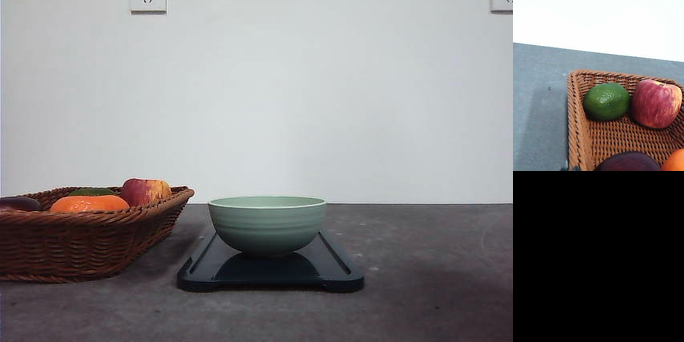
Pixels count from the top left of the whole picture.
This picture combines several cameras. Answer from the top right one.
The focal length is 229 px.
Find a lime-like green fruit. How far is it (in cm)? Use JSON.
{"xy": [606, 101], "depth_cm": 33.3}
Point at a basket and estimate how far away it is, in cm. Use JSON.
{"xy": [626, 134], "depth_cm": 34.4}
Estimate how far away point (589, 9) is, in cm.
65.2
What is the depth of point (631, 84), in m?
0.404
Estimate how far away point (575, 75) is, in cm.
37.1
